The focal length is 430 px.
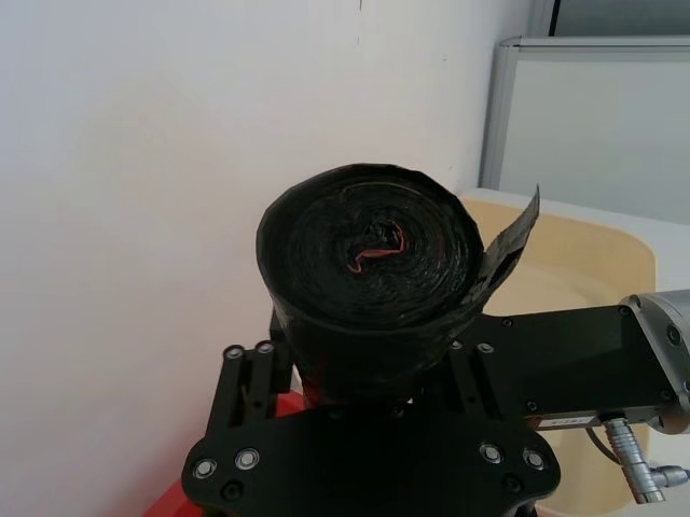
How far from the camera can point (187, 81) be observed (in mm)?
236

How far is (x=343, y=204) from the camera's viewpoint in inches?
4.23

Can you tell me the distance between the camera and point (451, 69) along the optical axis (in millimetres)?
585

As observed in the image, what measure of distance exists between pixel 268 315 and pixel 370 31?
271 millimetres

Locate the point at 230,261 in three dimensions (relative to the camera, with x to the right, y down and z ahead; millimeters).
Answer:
(-82, 1, 307)

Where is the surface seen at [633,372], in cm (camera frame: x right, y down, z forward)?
(10.8, 4.2, 15.7)

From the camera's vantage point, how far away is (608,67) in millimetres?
680

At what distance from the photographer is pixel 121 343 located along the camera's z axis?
241mm

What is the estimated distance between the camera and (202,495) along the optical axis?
102 millimetres

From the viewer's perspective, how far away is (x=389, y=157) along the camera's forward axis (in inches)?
19.41

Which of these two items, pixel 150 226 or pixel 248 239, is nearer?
pixel 150 226

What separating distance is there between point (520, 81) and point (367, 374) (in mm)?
784

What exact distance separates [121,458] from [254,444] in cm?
19.5

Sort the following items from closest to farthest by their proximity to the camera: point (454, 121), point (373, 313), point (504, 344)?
1. point (373, 313)
2. point (504, 344)
3. point (454, 121)

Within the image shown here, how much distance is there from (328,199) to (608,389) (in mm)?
126

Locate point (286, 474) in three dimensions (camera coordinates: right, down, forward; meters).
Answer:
(-0.015, 0.055, 0.108)

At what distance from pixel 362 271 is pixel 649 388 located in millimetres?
124

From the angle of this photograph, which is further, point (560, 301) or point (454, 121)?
point (454, 121)

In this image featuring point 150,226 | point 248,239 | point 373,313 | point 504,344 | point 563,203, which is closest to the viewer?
point 373,313

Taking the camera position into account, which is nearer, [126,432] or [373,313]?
[373,313]

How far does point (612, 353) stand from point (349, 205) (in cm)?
12.6

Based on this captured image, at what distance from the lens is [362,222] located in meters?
0.107

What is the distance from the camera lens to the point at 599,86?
2.282 ft
